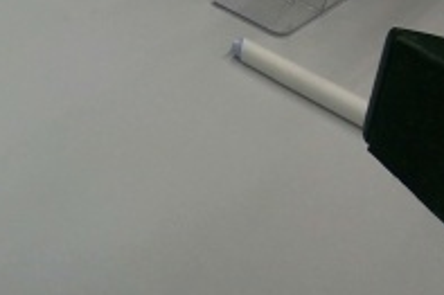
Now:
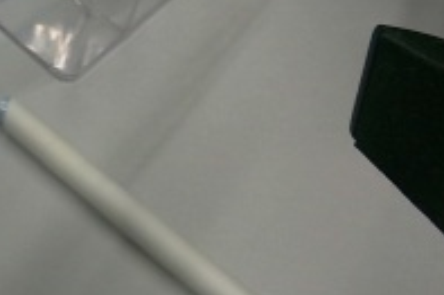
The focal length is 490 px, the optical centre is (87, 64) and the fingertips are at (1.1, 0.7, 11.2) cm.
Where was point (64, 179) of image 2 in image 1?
[292, 83]
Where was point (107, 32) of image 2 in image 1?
[308, 11]
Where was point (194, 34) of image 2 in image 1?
[378, 20]
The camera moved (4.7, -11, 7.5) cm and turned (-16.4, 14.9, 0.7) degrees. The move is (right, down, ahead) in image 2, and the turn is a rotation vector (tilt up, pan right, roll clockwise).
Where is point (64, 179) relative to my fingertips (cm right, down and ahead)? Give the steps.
Same point in image 1: (292, 83)
Lens distortion: small
Without the rotation = (292, 83) rotated by (16.4, -14.9, -0.7) degrees = (157, -59)
Disparity in y = -59 - 179 = -238 px
Pixels from centre = -59 - 64 = -123 px
Depth = (focal length · move down - pixels from centre · move ahead) / disparity = (490 · (-11) - (-123) · 7.5) / (-238) = (-5390 - (-922.5)) / (-238) = -4467.5 / (-238) = 18.8 cm
Right of the camera = (x - centre x) · depth / focal length = (64 - 87) · 18.8 / 490 = -0.9 cm
Down from the camera = (y - centre y) · depth / focal length = (179 - 64) · 18.8 / 490 = 4.4 cm
From the fingertips = (right, down, depth) - fingertips = (-0.9, 4.4, 18.8) - (1.1, 0.7, 11.2) = (-2.0, 3.7, 7.6) cm
Between the fingers? no
